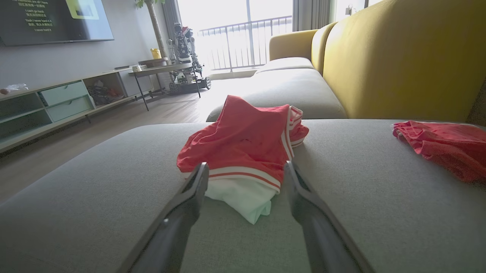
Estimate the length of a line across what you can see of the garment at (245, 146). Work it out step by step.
Actual size ≈ 15.8 cm
Opposite edges: (214, 198), (270, 107)
Size in pixels = √((270 − 214)² + (198 − 107)²) = 107 px
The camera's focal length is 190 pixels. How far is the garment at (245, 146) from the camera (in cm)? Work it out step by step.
Depth = focal length × actual size / size in pixels = 190 × 15.8 / 107 = 28.1 cm
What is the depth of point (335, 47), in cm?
101.9
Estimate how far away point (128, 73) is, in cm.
249.3
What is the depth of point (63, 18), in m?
1.968
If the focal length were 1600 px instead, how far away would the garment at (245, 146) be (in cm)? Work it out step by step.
Depth = focal length × actual size / size in pixels = 1600 × 15.8 / 107 = 236.3 cm
